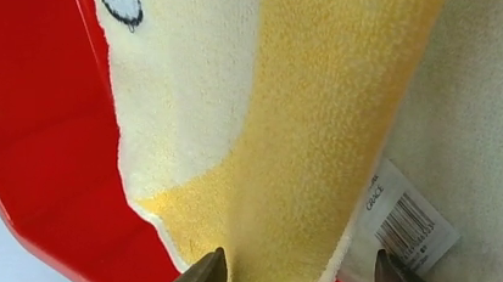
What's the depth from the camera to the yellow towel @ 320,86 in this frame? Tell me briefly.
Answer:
The scene depth at the yellow towel @ 320,86 is 0.103 metres.
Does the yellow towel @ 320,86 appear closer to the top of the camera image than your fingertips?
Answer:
Yes.
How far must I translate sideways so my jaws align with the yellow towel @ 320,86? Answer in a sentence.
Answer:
The horizontal offset in the image from the tool tip to the yellow towel @ 320,86 is 0.005 metres right.
